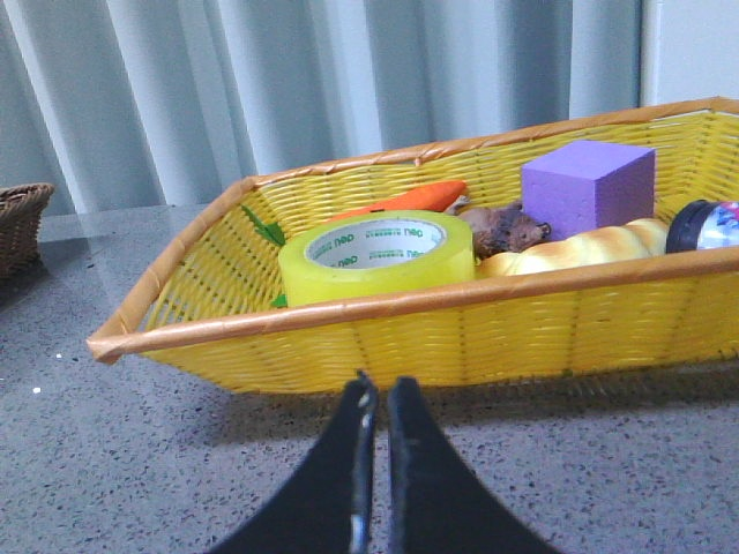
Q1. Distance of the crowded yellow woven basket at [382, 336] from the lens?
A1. That's 9.1 in.

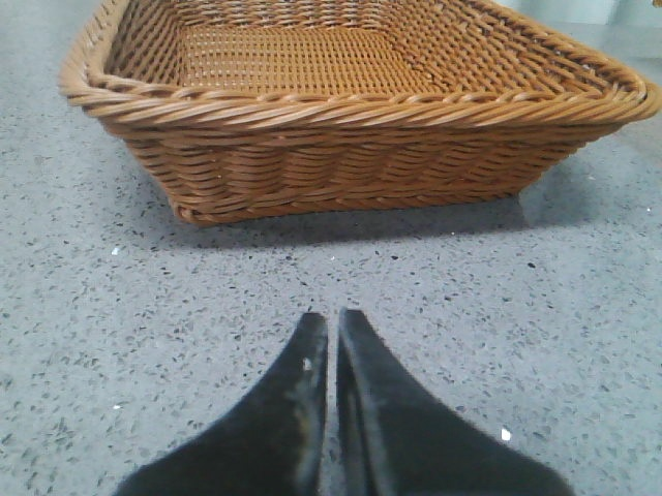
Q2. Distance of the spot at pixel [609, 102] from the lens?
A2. That's 7.8 in.

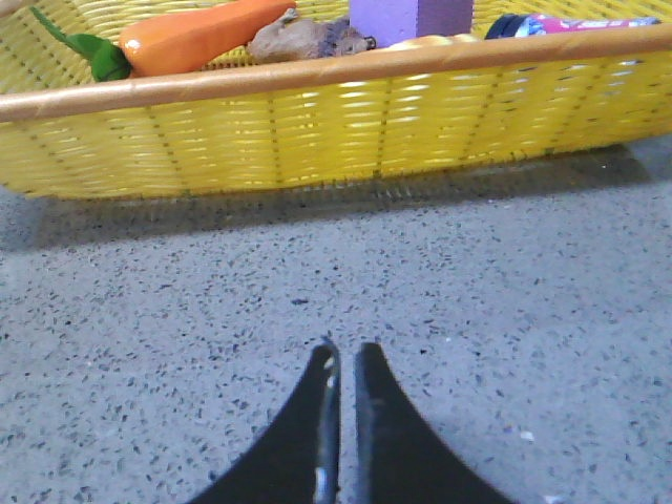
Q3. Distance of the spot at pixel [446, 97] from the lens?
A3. That's 8.0 in.

